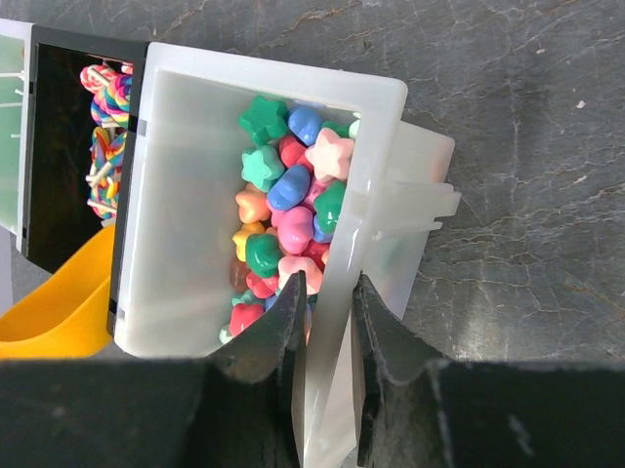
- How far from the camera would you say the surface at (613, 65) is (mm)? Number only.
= 141
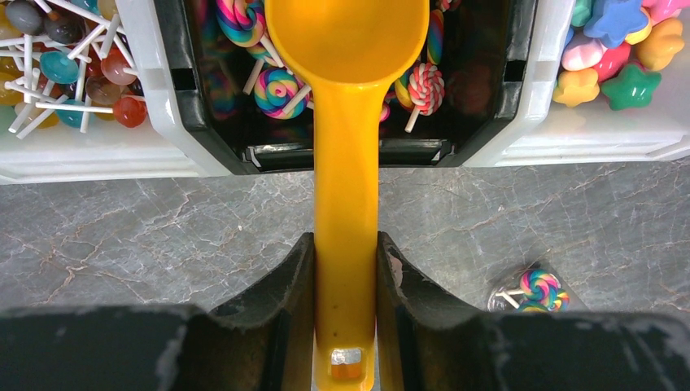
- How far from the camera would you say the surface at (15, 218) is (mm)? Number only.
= 220
